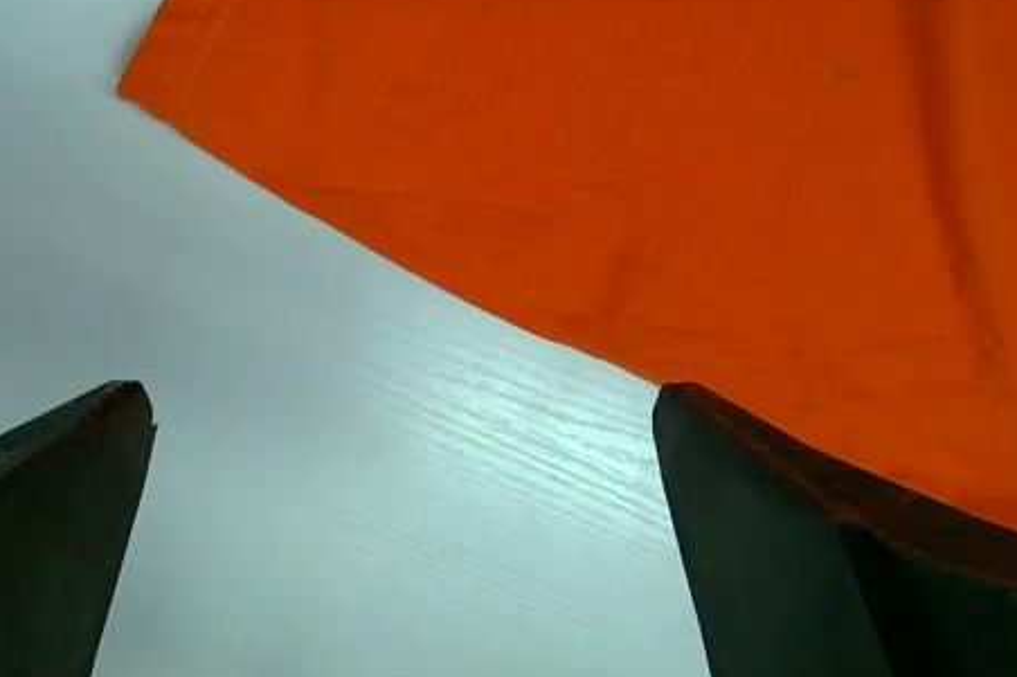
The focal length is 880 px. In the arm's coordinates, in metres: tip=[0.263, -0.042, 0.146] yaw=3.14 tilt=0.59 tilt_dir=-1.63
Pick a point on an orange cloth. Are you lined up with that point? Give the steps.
Orange cloth: at (730, 66)
Where the gripper would land: (397, 225)
Offset right in the image ≈ 0.103 m
Offset up in the image ≈ 0.049 m
Image right, in the arm's axes = (cos(yaw), sin(yaw)) = (cos(3.14), sin(3.14)) = (-1.000, 0.002)
Image up, in the arm's axes = (-sin(yaw), cos(yaw)) = (-0.002, -1.000)
Move = offset right · image right + offset up · image up = 0.103 · (-1.000, 0.002) + 0.049 · (-0.002, -1.000) = (-0.103, -0.049) m
New position = tip + move = (0.263, -0.042) + (-0.103, -0.049) = (0.160, -0.091) m
Length of the move = √((-0.103)² + (-0.049)²) = 0.114 m
Lined up (within 0.02 m)? 0.114 ≥ 0.02, so no
